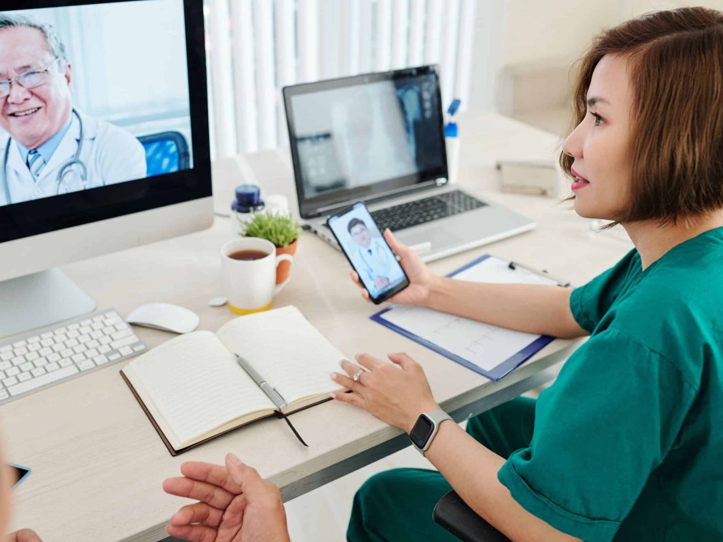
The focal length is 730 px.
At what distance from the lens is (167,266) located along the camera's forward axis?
1.36 m

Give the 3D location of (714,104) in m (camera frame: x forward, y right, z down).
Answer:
(0.81, 0.39, -0.19)

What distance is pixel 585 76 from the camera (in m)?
1.04

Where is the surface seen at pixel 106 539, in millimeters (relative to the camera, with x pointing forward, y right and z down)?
(799, -280, 294)

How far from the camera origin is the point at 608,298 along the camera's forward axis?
112 centimetres

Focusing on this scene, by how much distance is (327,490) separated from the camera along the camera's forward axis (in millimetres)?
1862

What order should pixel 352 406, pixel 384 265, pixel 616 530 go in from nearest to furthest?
pixel 616 530
pixel 352 406
pixel 384 265

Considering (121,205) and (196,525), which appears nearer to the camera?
(196,525)

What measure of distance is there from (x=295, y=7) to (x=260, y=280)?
198 cm

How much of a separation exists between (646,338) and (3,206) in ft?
2.98

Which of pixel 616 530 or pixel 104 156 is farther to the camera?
pixel 104 156

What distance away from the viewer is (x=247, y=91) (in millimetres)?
2887

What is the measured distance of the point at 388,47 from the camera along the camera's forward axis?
317 cm

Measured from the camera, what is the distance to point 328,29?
2960 mm

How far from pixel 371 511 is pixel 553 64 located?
9.46ft

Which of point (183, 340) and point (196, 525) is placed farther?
point (183, 340)

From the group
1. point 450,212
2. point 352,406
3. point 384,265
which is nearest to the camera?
point 352,406

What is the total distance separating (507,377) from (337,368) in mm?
257

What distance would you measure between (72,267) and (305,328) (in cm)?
49

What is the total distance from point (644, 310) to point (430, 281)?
497mm

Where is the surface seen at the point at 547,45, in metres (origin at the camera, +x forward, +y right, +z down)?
(3.55, 0.91, -1.10)

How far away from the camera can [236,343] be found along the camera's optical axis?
3.63 ft

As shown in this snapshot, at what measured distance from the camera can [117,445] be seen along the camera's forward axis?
93 cm
